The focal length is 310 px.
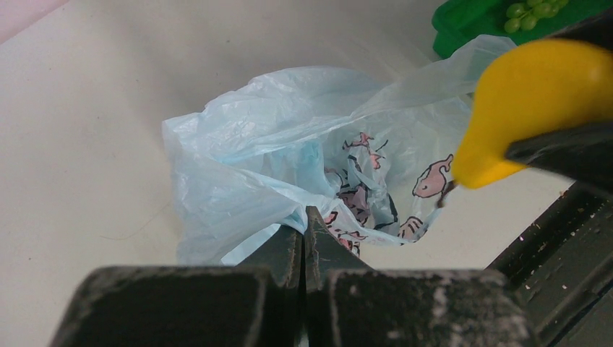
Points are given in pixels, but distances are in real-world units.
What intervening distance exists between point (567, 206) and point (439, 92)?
0.893 feet

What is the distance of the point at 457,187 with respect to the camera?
0.381 metres

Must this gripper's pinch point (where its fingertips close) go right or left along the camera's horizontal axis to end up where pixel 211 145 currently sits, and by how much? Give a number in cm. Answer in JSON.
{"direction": "left", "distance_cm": 6.2}

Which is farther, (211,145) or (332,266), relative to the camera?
(211,145)

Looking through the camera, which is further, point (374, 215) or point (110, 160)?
point (110, 160)

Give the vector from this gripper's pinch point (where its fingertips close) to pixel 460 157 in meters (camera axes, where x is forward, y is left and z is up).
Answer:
(0.044, -0.096, 0.029)

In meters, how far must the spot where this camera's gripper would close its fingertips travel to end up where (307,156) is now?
0.166

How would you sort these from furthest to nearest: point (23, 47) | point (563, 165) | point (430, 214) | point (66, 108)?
point (23, 47) > point (66, 108) > point (430, 214) > point (563, 165)

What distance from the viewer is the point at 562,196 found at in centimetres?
37.4

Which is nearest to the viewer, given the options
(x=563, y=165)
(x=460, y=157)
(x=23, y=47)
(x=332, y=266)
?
(x=332, y=266)

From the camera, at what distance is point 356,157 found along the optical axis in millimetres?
350

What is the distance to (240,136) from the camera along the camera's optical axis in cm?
21.4

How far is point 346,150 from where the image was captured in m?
0.356

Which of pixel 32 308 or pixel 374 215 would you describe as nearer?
pixel 374 215

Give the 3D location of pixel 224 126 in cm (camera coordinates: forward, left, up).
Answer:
(21.0, 5.7, 3.2)

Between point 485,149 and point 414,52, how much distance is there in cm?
30.6

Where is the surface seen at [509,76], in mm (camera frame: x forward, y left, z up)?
(165, -108, 52)

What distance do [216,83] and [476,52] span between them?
33.7 cm

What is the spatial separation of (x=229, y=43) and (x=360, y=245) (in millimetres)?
345

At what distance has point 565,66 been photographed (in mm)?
147

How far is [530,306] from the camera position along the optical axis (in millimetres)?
336

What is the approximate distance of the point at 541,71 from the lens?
0.500 ft

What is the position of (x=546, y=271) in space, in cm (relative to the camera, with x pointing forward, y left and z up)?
(34.4, -26.6, -10.9)

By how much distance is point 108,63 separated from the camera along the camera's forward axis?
1.533 ft

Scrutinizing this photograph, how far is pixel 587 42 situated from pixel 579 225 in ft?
0.934

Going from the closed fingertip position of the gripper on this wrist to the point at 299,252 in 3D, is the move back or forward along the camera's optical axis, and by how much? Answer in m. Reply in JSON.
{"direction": "back", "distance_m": 0.057}

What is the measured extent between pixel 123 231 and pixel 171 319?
0.431m
